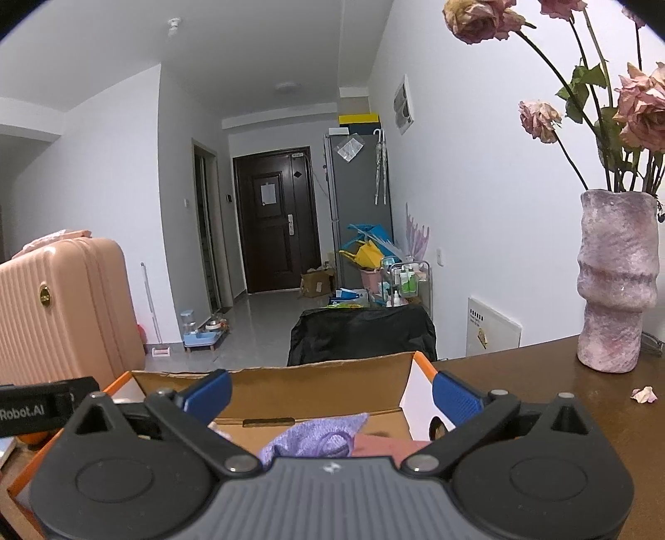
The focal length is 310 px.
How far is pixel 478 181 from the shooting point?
3.457 feet

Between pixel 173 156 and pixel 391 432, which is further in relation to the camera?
pixel 173 156

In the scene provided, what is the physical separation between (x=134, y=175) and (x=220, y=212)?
1.535 meters

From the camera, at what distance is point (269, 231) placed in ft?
14.515

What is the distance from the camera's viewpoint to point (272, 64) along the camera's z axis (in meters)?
2.433

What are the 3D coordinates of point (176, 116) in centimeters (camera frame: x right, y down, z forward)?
(-154.0, -179.9, 236.8)

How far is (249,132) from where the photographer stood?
13.108 feet

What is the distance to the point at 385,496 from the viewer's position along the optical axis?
4.6cm

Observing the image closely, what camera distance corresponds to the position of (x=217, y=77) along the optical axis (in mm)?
2471

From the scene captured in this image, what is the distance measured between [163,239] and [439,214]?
83.60 inches

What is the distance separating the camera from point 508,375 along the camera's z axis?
1.135 ft

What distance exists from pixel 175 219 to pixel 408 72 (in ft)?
7.454

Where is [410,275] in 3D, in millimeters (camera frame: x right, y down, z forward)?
(429, -135, 1678)

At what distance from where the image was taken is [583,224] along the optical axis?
30.4 centimetres

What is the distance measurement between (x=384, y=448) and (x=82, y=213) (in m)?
3.253

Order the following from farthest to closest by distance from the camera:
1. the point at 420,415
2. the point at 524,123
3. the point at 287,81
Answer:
the point at 287,81 > the point at 524,123 > the point at 420,415

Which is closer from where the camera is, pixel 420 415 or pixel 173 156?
pixel 420 415
